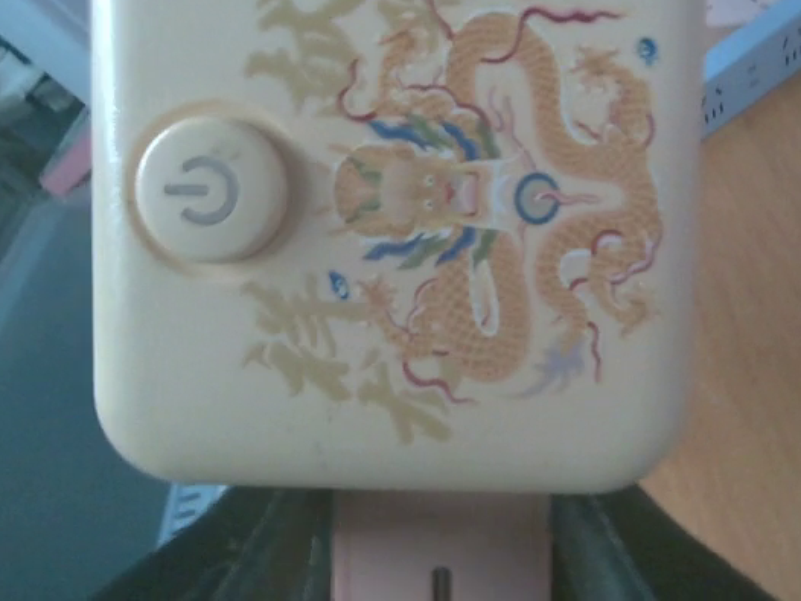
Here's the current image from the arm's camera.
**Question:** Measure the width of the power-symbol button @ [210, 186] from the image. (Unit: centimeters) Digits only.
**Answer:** 1.4

